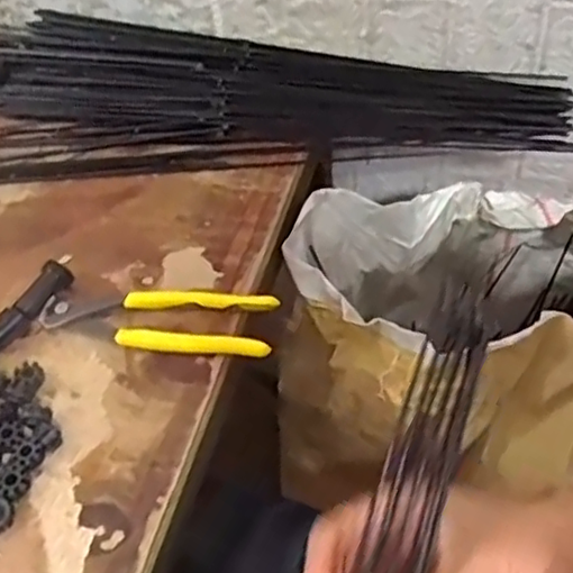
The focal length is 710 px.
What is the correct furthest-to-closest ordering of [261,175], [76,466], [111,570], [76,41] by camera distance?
[76,41], [261,175], [76,466], [111,570]

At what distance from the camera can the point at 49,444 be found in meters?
0.447

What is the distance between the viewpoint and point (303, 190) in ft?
2.001

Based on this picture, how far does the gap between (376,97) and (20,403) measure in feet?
1.281

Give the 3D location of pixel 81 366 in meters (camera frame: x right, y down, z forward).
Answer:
(-0.140, 0.055, 0.493)

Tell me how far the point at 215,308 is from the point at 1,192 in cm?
23.8

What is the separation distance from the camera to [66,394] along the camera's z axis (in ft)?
1.575

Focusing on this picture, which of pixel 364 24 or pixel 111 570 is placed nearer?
pixel 111 570

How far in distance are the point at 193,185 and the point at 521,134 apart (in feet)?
0.934

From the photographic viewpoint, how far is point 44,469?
447mm

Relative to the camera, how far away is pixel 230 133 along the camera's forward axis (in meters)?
0.616

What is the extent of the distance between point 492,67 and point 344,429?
34.5 cm

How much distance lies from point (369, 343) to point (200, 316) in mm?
146

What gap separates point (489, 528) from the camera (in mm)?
314

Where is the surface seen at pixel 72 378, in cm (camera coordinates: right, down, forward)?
(-14.5, 6.2, 48.8)

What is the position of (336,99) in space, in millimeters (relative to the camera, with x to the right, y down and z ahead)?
(45, -169, 633)

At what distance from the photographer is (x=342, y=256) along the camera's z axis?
2.050 ft

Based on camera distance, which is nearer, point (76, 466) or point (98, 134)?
point (76, 466)

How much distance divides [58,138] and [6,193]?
0.237 ft

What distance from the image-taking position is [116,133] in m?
0.634

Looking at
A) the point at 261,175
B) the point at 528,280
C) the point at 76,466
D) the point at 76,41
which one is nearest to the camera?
the point at 76,466

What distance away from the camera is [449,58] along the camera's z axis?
2.071 feet

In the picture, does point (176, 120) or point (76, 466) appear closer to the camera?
point (76, 466)
